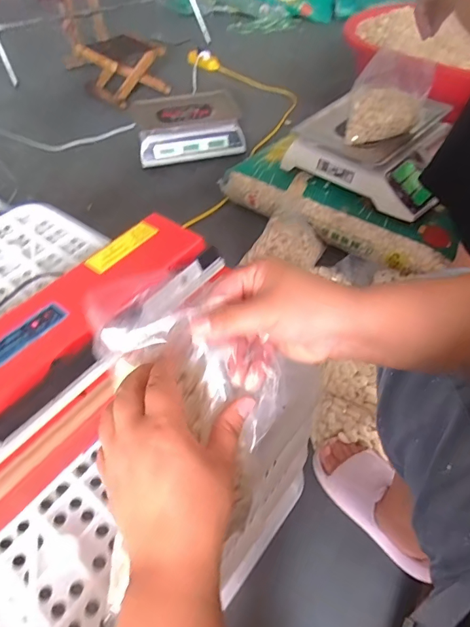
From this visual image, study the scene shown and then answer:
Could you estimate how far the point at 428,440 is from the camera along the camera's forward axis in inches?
15.29

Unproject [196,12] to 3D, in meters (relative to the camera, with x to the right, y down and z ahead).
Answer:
(-0.214, -1.684, 2.355)

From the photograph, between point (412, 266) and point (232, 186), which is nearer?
point (412, 266)

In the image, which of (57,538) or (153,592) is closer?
(153,592)

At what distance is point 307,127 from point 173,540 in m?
0.982

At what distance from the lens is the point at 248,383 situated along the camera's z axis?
0.956 feet

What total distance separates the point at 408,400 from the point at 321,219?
0.741 m

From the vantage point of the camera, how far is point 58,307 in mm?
436

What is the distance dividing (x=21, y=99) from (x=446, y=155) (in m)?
2.201

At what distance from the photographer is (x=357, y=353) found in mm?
293

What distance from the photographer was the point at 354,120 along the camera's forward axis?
0.935 m

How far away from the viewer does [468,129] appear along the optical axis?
2.124 feet

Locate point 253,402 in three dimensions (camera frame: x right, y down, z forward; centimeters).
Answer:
(1.2, 6.1, 28.8)

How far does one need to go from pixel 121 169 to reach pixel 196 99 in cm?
37.9

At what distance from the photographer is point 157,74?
188.6 cm

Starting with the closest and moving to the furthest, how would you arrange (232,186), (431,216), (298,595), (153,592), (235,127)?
(153,592), (298,595), (431,216), (232,186), (235,127)

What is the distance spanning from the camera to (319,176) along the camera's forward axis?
3.301 feet

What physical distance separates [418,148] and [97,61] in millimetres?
1408

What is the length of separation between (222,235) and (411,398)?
78.2cm

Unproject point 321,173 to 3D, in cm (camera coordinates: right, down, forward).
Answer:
(20.5, -33.2, 100.2)

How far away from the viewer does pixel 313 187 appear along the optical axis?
3.571 ft

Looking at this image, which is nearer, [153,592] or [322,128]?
[153,592]

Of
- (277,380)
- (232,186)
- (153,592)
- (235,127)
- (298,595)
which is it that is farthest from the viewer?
(235,127)
